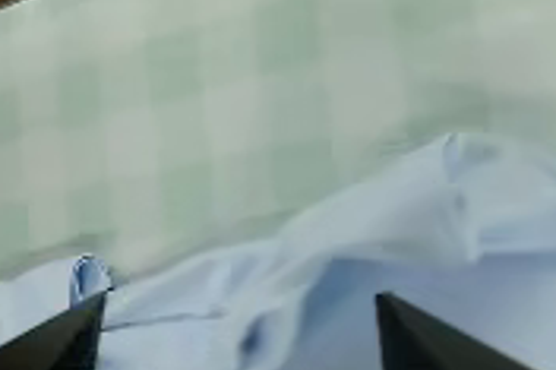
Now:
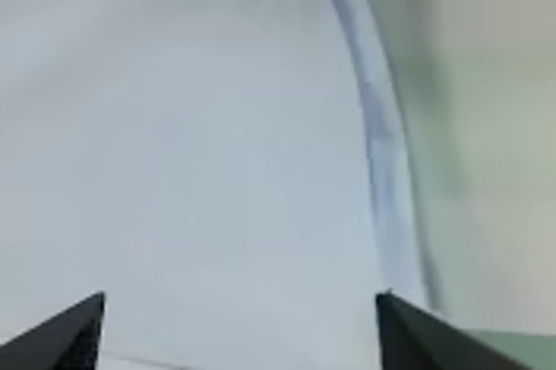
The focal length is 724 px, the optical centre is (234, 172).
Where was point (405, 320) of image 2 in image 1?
on the gripper
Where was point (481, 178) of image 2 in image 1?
out of view
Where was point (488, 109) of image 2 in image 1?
out of view
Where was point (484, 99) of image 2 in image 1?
out of view
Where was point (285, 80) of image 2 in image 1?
out of view
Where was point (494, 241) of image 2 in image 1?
out of view
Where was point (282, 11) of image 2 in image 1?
out of view
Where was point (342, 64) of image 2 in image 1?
out of view
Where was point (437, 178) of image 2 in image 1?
out of view
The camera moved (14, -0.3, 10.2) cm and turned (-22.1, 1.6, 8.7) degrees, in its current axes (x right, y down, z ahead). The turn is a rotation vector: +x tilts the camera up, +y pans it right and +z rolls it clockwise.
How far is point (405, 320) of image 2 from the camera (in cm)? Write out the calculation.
Same point in image 1: it moves with the camera, so can't triangulate
Depth ≈ 17.4 cm
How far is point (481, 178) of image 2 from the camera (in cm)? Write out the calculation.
Same point in image 1: out of view, so can't triangulate
Depth ≈ 20.2 cm
